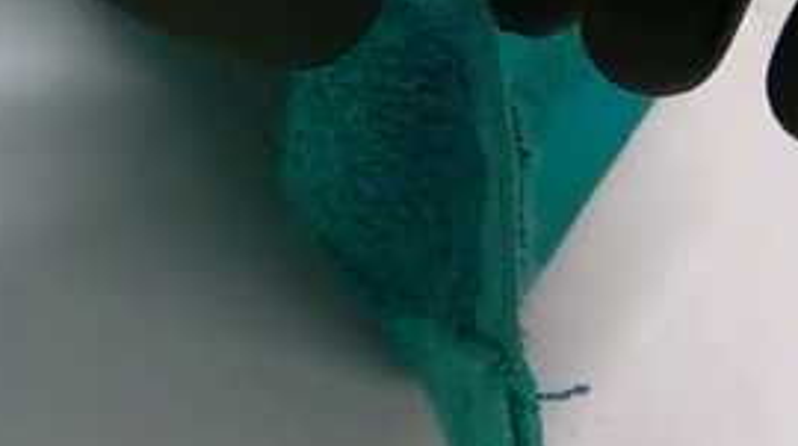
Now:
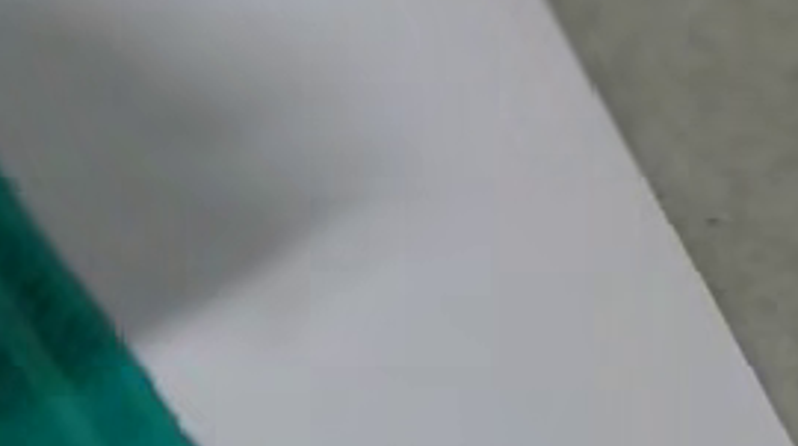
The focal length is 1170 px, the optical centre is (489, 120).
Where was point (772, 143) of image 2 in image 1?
out of view
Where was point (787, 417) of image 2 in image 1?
out of view
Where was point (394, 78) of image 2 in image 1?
out of view
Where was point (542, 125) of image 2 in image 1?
out of view
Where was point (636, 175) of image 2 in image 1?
out of view
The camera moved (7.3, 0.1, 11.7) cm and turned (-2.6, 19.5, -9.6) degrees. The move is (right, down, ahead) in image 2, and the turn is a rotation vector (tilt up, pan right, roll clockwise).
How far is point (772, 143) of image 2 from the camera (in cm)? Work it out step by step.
Same point in image 1: out of view, so can't triangulate
Estimated depth ≈ 55.6 cm
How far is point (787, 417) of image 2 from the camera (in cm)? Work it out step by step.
Same point in image 1: out of view, so can't triangulate
Estimated depth ≈ 58.4 cm
